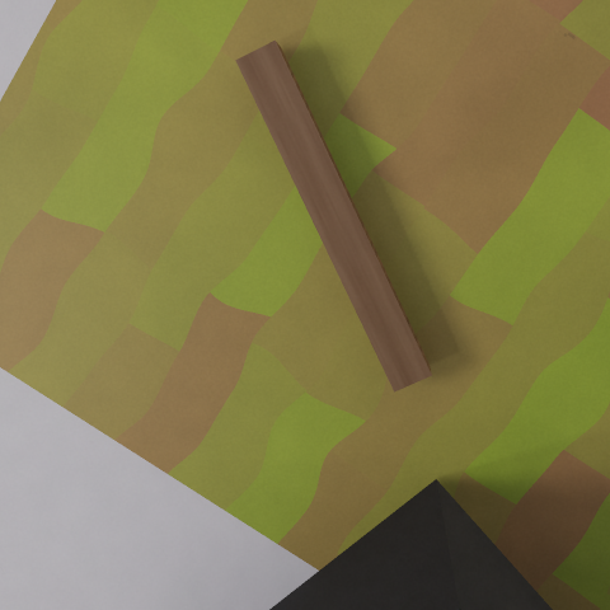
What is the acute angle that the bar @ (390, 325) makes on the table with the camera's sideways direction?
64 degrees.
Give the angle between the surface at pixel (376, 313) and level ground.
0 degrees.
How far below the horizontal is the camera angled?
78 degrees.
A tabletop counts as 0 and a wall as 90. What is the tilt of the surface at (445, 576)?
90 degrees.
